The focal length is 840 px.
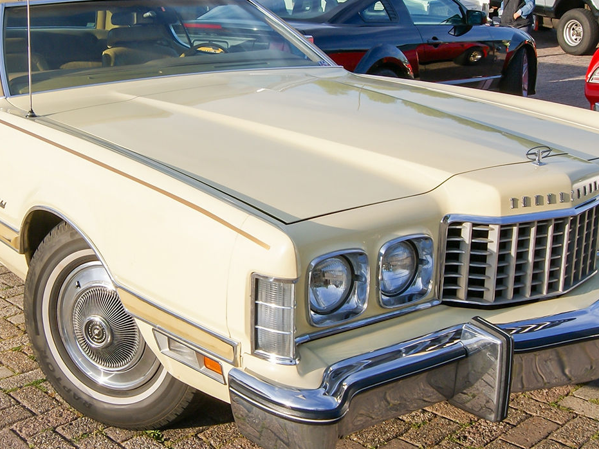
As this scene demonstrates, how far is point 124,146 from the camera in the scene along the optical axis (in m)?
2.93

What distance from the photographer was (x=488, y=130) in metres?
3.19

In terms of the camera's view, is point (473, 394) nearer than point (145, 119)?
Yes

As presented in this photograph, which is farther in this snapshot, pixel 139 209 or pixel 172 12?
pixel 172 12

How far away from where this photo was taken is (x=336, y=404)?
2179mm

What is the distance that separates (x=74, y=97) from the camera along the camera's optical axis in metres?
3.55

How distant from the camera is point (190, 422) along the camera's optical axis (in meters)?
3.04

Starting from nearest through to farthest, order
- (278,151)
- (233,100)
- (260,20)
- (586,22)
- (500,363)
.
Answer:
(500,363)
(278,151)
(233,100)
(260,20)
(586,22)

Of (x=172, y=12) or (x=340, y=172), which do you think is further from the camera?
(x=172, y=12)

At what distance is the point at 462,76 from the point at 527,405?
16.9 ft

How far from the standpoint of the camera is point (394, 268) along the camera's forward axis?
2.52 m

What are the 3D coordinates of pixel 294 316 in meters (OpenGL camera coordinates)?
(-0.01, -0.25, -2.25)

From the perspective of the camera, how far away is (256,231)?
88.1 inches

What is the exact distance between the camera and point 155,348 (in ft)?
8.47

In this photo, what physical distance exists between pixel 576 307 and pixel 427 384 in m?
0.64

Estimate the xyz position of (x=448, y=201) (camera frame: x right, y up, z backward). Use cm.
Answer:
(46, 7, -259)

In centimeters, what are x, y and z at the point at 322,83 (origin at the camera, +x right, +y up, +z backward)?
(11, 67, -399)

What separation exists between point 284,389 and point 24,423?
1316mm

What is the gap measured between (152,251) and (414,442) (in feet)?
3.94

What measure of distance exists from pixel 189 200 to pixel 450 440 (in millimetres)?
1333

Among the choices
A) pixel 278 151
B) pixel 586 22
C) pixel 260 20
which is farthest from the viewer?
pixel 586 22

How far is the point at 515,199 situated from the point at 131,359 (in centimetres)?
138

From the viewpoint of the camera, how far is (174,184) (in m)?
2.52
